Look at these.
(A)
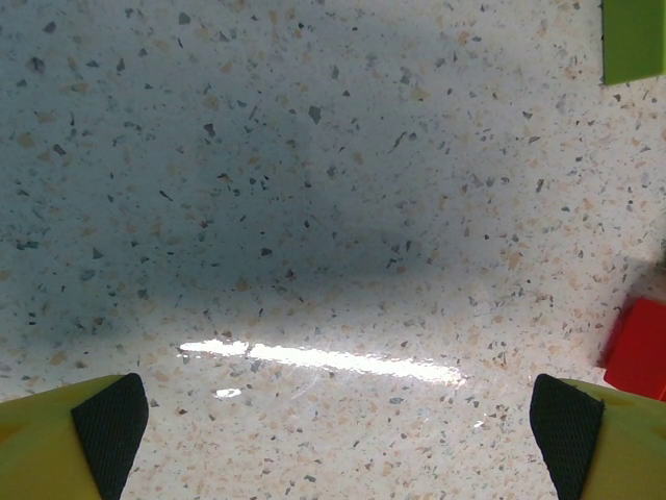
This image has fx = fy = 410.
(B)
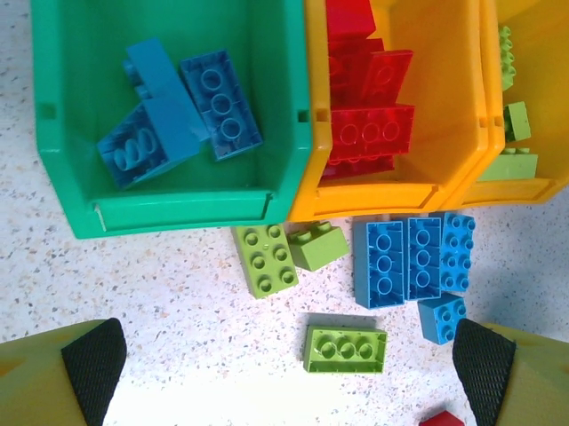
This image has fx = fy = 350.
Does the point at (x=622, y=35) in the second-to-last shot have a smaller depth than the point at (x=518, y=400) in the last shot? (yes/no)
no
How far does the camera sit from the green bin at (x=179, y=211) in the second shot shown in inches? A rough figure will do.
about 8 inches
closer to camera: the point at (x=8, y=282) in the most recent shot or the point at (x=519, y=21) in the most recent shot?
the point at (x=8, y=282) in the most recent shot
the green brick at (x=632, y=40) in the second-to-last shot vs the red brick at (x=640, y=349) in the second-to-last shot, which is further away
the red brick
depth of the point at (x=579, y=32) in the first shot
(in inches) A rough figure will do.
about 5 inches
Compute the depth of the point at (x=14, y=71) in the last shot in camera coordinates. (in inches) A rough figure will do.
about 8 inches
